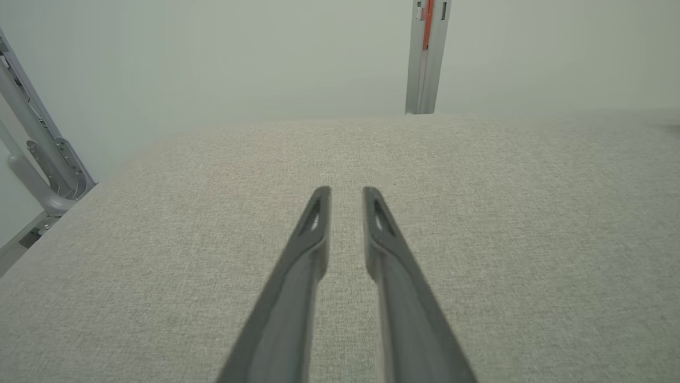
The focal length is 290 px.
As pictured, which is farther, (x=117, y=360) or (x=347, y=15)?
(x=347, y=15)

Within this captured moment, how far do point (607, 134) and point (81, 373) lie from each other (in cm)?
57.8

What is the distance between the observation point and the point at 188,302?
203mm

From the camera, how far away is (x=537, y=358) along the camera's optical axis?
165 mm

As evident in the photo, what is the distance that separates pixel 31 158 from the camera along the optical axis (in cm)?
78.6

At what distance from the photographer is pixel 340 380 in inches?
6.42

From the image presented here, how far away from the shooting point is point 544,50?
0.657 meters

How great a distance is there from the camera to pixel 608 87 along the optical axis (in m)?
0.710

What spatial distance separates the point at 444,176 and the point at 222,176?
24.5 centimetres

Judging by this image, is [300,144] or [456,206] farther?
[300,144]

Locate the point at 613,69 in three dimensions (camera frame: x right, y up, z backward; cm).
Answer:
(69.6, 30.8, -68.2)

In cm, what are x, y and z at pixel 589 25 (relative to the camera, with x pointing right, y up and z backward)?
(58.0, 38.6, -62.0)

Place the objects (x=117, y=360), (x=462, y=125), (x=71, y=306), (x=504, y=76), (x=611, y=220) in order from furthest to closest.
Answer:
(x=504, y=76) → (x=462, y=125) → (x=611, y=220) → (x=71, y=306) → (x=117, y=360)

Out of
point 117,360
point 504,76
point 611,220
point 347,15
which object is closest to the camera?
point 117,360

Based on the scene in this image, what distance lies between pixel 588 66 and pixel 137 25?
109.9 centimetres

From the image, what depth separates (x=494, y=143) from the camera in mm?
345

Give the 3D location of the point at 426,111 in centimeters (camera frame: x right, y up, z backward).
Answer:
(23.5, 21.7, -75.6)

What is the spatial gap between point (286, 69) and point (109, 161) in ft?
2.050

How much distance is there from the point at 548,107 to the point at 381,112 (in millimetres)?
442

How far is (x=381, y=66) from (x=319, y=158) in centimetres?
46.5

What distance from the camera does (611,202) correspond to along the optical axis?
0.252 metres

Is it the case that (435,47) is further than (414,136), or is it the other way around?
(435,47)

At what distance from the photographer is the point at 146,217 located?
27.7 cm
